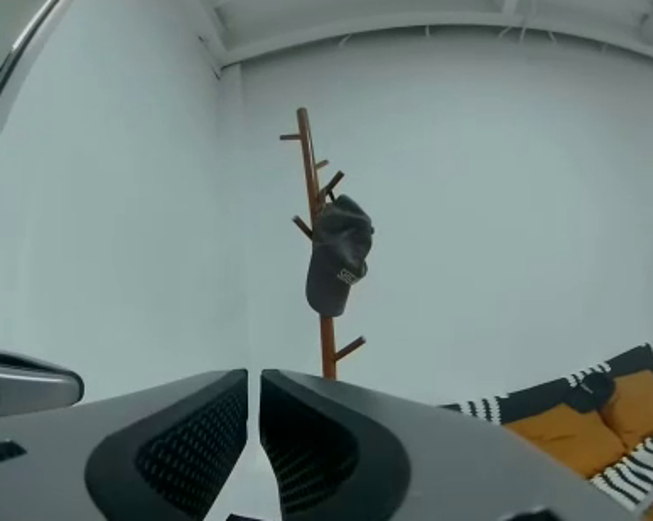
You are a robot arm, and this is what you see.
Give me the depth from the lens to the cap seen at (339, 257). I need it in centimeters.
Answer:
53.2 cm.
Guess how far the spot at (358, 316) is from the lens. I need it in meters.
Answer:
1.107 m.
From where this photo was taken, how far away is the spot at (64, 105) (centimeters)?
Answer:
34.4 cm.
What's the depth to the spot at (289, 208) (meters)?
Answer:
1.191 m.
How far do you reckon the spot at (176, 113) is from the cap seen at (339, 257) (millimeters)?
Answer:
915 mm.
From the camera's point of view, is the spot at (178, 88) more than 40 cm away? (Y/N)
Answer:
Y.
